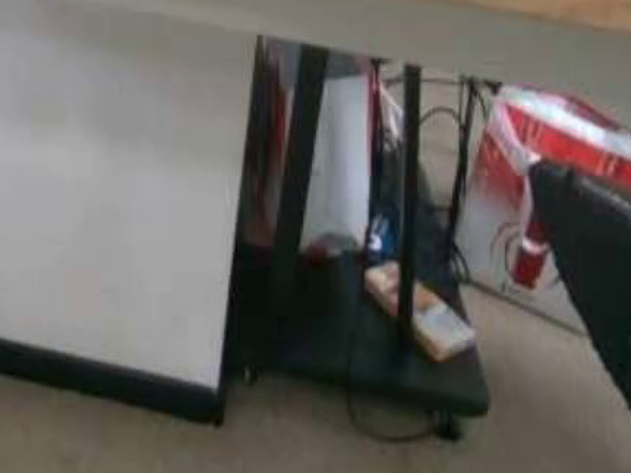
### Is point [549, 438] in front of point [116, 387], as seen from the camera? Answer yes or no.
No.

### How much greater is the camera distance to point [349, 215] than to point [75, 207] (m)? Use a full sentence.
The depth of point [349, 215] minus the depth of point [75, 207] comes out to 0.28 m.

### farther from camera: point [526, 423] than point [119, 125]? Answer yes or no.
Yes.

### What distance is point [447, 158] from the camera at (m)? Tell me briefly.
The photo places point [447, 158] at a depth of 1.90 m.

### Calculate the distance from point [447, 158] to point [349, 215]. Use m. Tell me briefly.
From point [447, 158] to point [349, 215] it is 0.74 m.

